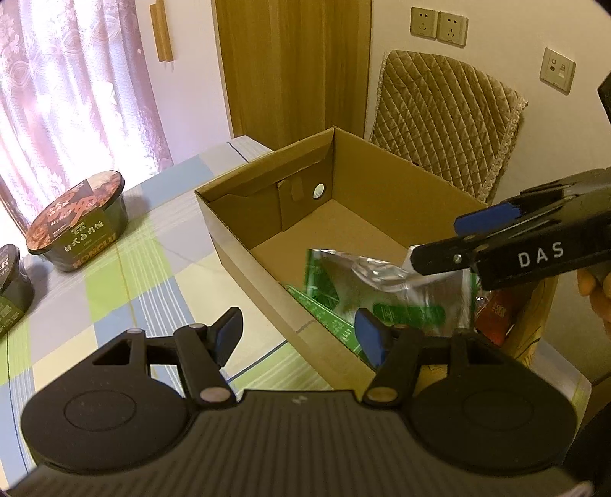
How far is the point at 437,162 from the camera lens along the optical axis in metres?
0.692

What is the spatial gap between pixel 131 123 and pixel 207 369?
4.662 ft

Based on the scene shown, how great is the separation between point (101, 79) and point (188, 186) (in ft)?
3.173

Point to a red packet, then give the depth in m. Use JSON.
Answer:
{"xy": [498, 313], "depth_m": 0.246}

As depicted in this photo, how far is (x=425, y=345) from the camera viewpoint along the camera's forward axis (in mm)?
87

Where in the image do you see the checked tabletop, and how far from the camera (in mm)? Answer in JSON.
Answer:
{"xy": [145, 260], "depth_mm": 388}

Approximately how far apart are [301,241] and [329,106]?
1.808 feet

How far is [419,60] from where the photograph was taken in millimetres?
589

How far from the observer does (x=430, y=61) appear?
567mm

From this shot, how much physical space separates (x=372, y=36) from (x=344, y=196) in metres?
0.640

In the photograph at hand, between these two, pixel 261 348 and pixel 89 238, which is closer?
pixel 261 348

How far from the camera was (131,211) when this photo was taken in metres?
0.468

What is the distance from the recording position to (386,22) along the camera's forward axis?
24.37 inches

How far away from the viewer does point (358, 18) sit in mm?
619

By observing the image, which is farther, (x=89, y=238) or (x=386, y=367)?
(x=89, y=238)

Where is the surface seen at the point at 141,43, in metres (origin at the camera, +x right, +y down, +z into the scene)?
(-0.696, -0.884, 0.871)

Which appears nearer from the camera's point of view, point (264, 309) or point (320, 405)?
point (320, 405)

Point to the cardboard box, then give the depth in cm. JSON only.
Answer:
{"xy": [381, 179], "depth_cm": 35.3}

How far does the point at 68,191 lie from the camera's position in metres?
0.381

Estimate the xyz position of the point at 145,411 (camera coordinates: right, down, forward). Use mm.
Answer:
(-34, 37, 48)
